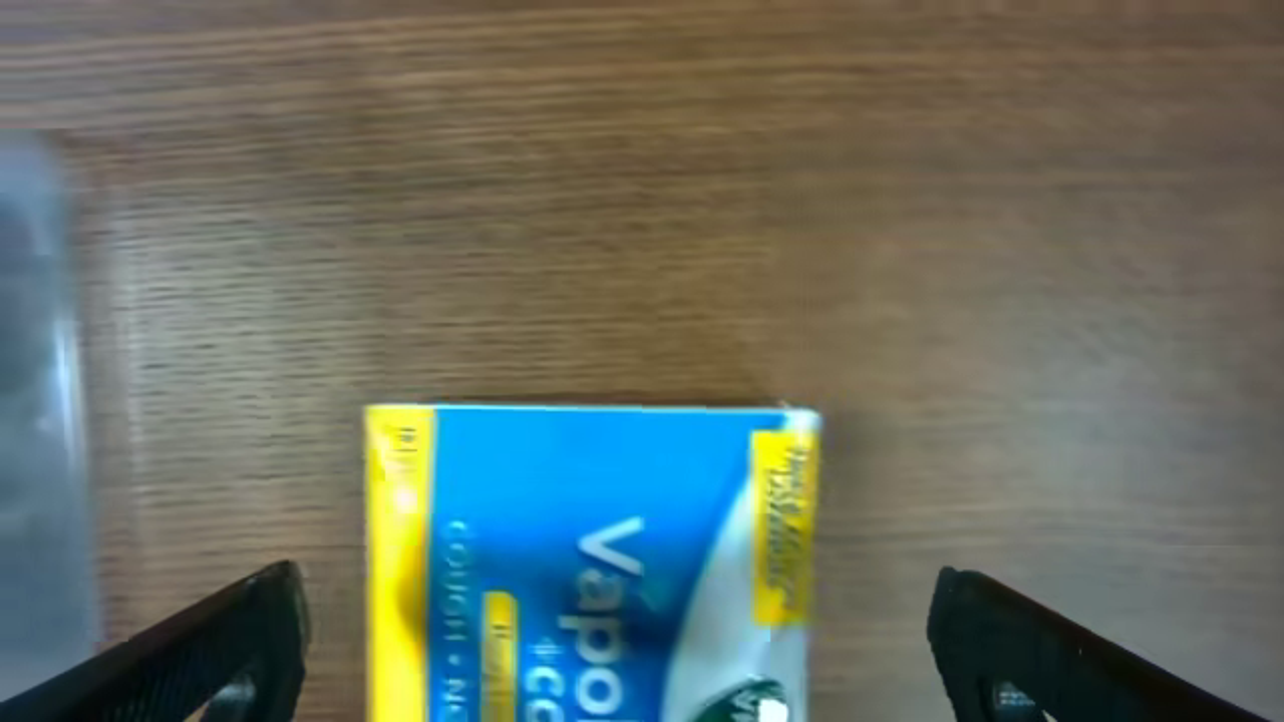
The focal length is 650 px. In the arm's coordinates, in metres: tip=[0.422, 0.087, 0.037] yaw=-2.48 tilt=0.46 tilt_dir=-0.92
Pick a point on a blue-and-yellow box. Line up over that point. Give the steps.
Blue-and-yellow box: pixel (592, 532)
Spot straight below the gripper: (634, 563)
Offset right in the image ~ -0.007 m
Offset up in the image ~ 0.006 m
Image right, in the arm's axes = (cos(yaw), sin(yaw)) = (cos(-2.48), sin(-2.48)) = (-0.789, -0.614)
Image up, in the arm's axes = (-sin(yaw), cos(yaw)) = (0.614, -0.789)
Move = offset right * image right + offset up * image up = -0.007 * (-0.789, -0.614) + 0.006 * (0.614, -0.789) = (0.009, 0.000) m
New position = tip + move = (0.422, 0.087) + (0.009, 0.000) = (0.431, 0.087) m
Distance to move = sqrt(0.009**2 + 0.000**2) = 0.009 m
Lined up before moving (within 0.02 m)? 0.009 < 0.02, so yes
